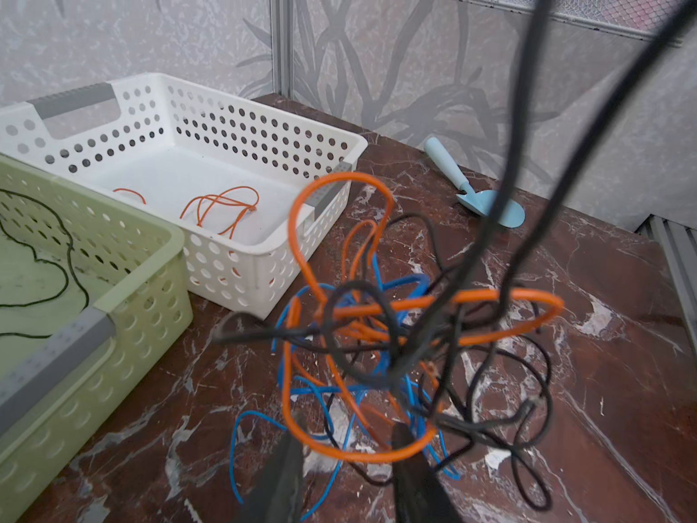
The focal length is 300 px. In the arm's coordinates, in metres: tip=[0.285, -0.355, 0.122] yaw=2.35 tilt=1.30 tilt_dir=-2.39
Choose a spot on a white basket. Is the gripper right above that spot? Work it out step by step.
White basket: at (245, 140)
Where the gripper would land: (325, 518)
Error right in the picture: about -0.127 m
Error up in the picture: about 0.354 m
Picture right, in the arm's axes = (cos(yaw), sin(yaw)) = (cos(2.35), sin(2.35)) = (-0.703, 0.711)
Picture up, in the arm's axes = (-sin(yaw), cos(yaw)) = (-0.711, -0.703)
Move = error right * picture right + error up * picture up = -0.127 * (-0.703, 0.711) + 0.354 * (-0.711, -0.703) = (-0.162, -0.339) m
New position = tip + move = (0.285, -0.355) + (-0.162, -0.339) = (0.123, -0.694) m
Distance to move = sqrt((-0.162)^2 + (-0.339)^2) = 0.376 m
Lined up (within 0.02 m)? 0.376 >= 0.02, so no
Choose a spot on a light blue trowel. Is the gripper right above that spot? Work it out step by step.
Light blue trowel: at (478, 195)
Where the gripper would land: (325, 518)
Error right in the picture: about 0.200 m
Error up in the picture: about 0.351 m
Picture right, in the arm's axes = (cos(yaw), sin(yaw)) = (cos(2.35), sin(2.35)) = (-0.703, 0.711)
Picture up, in the arm's axes = (-sin(yaw), cos(yaw)) = (-0.711, -0.703)
Move = error right * picture right + error up * picture up = 0.200 * (-0.703, 0.711) + 0.351 * (-0.711, -0.703) = (-0.390, -0.105) m
New position = tip + move = (0.285, -0.355) + (-0.390, -0.105) = (-0.105, -0.460) m
Distance to move = sqrt((-0.390)^2 + (-0.105)^2) = 0.404 m
Lined up (within 0.02 m)? 0.404 >= 0.02, so no
